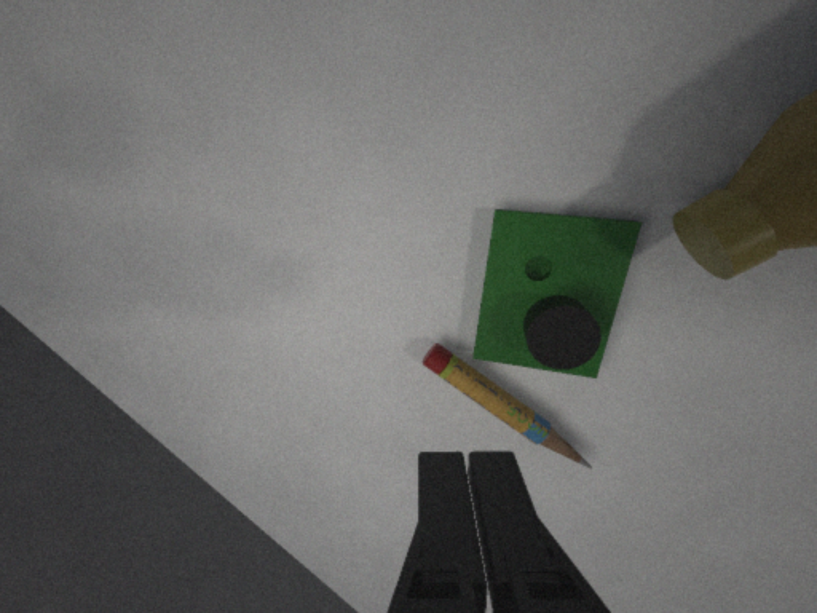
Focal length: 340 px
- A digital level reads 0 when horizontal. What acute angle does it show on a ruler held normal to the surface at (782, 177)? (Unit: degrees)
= 39
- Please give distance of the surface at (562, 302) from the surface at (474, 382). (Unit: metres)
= 0.06
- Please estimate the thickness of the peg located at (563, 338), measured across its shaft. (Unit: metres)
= 0.03
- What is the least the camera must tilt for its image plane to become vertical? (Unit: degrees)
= 68
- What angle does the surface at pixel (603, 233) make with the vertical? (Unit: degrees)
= 90
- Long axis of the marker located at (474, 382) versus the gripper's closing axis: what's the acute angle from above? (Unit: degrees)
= 35
